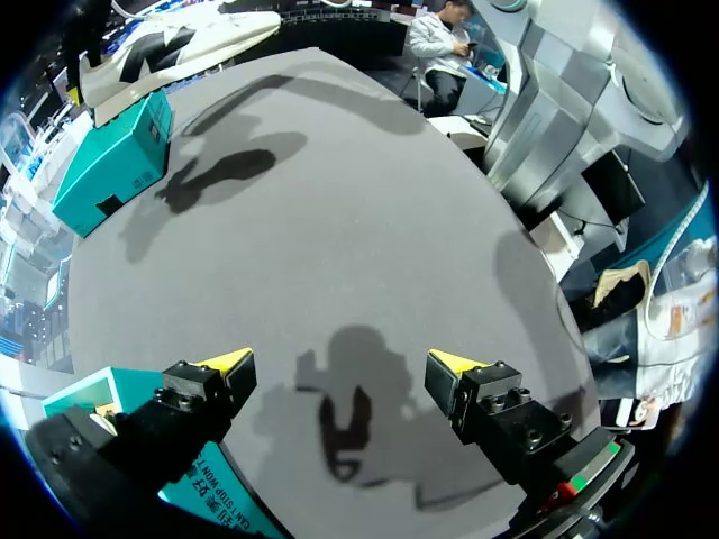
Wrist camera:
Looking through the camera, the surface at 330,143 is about 16.2 inches away.
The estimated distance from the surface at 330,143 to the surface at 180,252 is 13.1 inches.
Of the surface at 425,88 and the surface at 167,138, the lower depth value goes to the surface at 167,138.
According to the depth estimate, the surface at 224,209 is 13.4 inches from the camera.
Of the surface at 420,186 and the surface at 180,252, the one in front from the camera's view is the surface at 180,252.
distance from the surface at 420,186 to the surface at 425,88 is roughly 59.7 inches
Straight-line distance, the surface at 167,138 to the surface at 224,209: 14.7 inches.
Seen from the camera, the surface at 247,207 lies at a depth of 13.6 inches.
